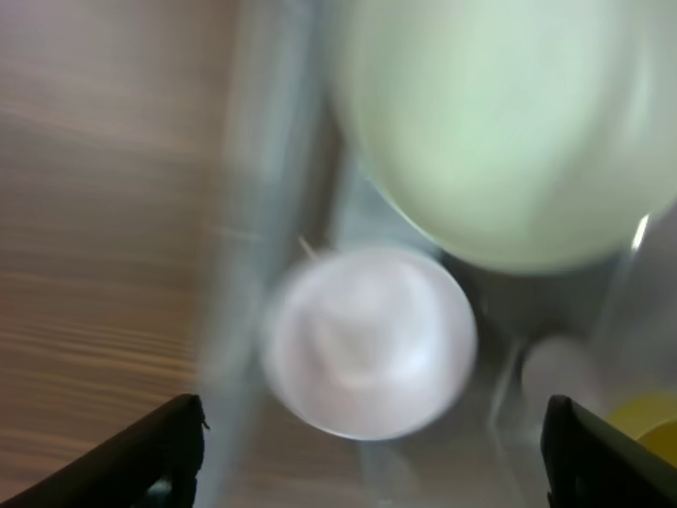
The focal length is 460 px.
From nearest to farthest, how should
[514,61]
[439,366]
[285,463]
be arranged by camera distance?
[514,61] → [439,366] → [285,463]

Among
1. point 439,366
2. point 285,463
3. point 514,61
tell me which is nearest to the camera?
point 514,61

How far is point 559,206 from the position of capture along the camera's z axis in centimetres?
28.7

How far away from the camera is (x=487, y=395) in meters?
0.332

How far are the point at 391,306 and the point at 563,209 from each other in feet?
0.430

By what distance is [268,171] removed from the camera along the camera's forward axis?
301 millimetres

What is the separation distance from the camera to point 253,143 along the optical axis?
0.297 m

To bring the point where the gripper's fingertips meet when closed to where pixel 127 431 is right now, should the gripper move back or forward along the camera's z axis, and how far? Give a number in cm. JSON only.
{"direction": "back", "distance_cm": 1.7}

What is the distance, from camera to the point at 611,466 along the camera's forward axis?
6.8cm

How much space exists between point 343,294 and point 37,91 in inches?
8.91

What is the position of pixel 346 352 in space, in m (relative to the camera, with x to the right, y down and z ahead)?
(0.006, 0.069, 0.322)

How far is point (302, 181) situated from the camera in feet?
0.990

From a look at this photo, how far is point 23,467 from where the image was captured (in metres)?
0.340

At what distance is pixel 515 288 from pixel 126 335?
27.1 cm

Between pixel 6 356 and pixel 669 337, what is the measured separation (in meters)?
0.473

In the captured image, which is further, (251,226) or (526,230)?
(251,226)

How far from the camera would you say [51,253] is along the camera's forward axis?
0.311 meters

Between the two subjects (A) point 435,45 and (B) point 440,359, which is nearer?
(A) point 435,45

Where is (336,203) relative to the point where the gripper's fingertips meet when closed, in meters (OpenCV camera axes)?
(-0.008, -0.067, 0.210)

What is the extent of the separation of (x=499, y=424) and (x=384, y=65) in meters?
0.269

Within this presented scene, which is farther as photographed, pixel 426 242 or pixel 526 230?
pixel 426 242

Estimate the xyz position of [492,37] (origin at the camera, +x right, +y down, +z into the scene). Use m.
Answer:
(0.097, -0.136, 0.280)

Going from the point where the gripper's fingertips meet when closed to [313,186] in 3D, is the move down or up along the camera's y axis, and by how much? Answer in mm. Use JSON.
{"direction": "up", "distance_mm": 78}

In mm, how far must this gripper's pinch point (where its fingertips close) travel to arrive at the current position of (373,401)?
226

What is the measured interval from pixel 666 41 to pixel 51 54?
386mm

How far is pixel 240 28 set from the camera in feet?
0.933

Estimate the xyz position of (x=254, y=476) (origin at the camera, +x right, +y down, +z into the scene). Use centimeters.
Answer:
(-6.1, 16.5, 34.4)
